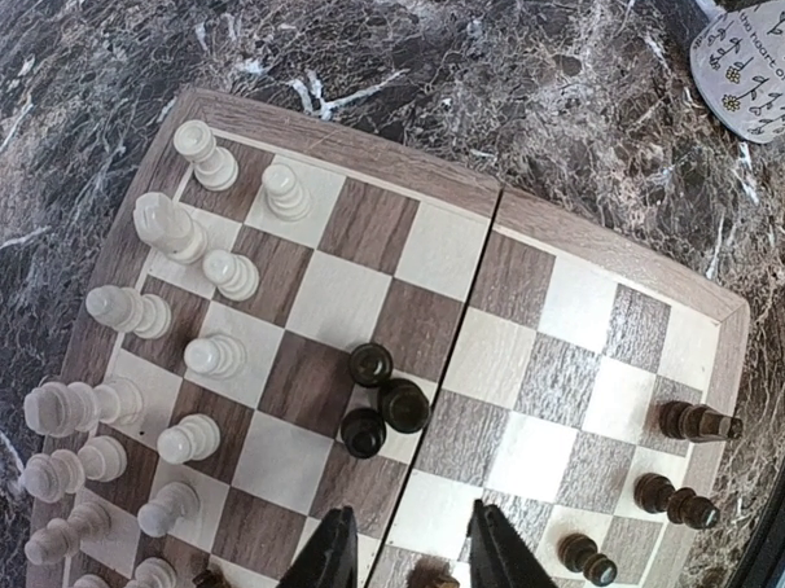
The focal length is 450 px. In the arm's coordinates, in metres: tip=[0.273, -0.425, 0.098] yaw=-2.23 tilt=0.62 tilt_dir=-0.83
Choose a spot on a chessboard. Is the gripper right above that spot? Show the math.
Chessboard: at (546, 333)
Going straight down, the gripper lands at: (393, 475)
Error right in the image ≈ 0.058 m
Error up in the image ≈ 0.050 m
Image right, in the arm's axes = (cos(yaw), sin(yaw)) = (cos(-2.23), sin(-2.23)) = (-0.612, -0.790)
Image up, in the arm's axes = (-sin(yaw), cos(yaw)) = (0.790, -0.612)
Move = error right × image right + error up × image up = 0.058 × (-0.612, -0.790) + 0.050 × (0.790, -0.612) = (0.004, -0.076) m
Goal = tip + move = (0.273, -0.425) + (0.004, -0.076) = (0.277, -0.501) m
Length of the move = √(0.004² + (-0.076)²) = 0.076 m
Lined up (within 0.02 m)? 0.076 ≥ 0.02, so no
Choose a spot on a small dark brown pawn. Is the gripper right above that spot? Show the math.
Small dark brown pawn: at (683, 421)
Going straight down, the gripper lands at: (393, 475)
Error right in the image ≈ 0.111 m
Error up in the image ≈ 0.012 m
Image right, in the arm's axes = (cos(yaw), sin(yaw)) = (cos(-2.23), sin(-2.23)) = (-0.612, -0.790)
Image up, in the arm's axes = (-sin(yaw), cos(yaw)) = (0.790, -0.612)
Move = error right × image right + error up × image up = 0.111 × (-0.612, -0.790) + 0.012 × (0.790, -0.612) = (-0.058, -0.095) m
Goal = tip + move = (0.273, -0.425) + (-0.058, -0.095) = (0.215, -0.520) m
Length of the move = √((-0.058)² + (-0.095)²) = 0.111 m
Lined up (within 0.02 m)? 0.111 ≥ 0.02, so no
